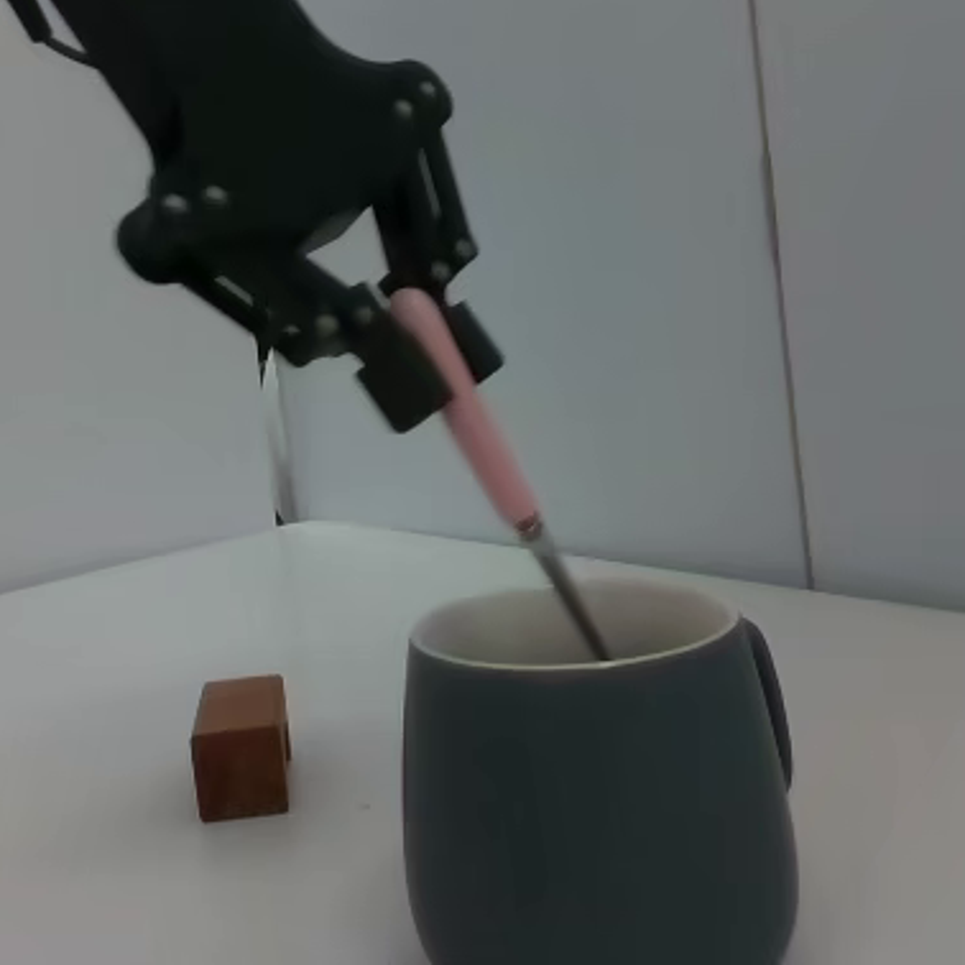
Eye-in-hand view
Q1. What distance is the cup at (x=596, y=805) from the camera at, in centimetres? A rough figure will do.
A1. ~32 centimetres

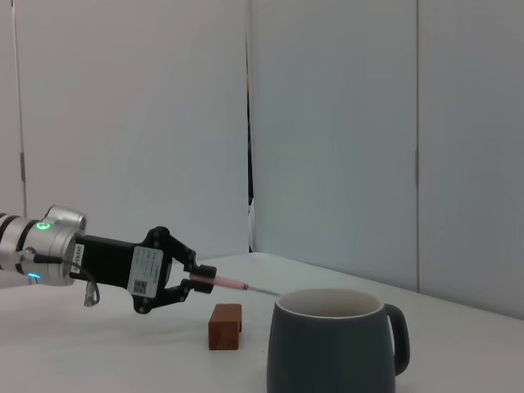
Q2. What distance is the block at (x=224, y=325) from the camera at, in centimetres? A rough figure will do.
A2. ~49 centimetres

